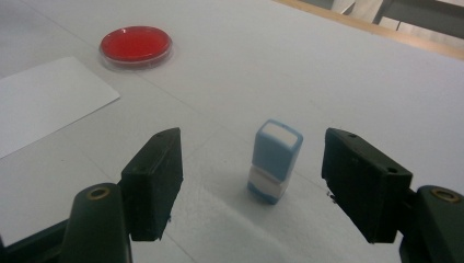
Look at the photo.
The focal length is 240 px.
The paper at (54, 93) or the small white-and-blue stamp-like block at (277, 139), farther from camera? the paper
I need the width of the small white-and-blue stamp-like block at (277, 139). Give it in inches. 0.9 in
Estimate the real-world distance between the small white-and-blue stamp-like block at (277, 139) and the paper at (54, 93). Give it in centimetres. 22.2 cm
